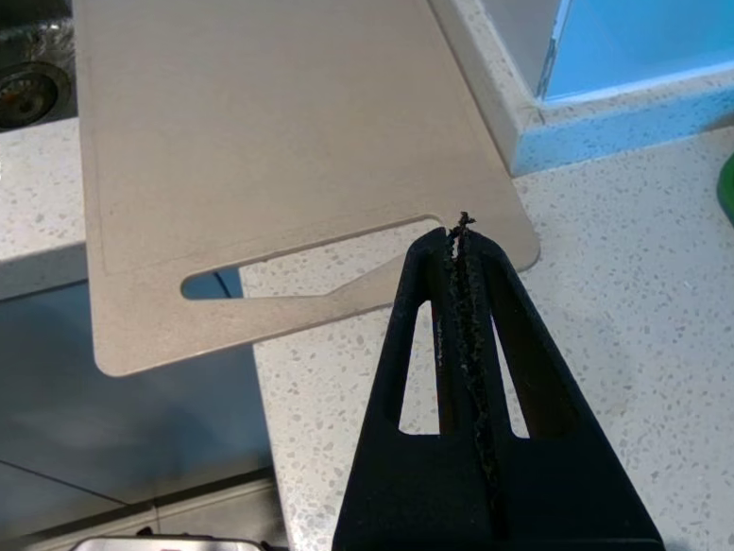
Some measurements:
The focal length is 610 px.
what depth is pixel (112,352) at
0.324 meters
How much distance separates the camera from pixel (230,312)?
0.330 meters
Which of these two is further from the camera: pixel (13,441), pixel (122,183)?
pixel (13,441)
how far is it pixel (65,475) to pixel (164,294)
0.573 meters
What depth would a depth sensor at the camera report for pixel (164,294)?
0.338 meters
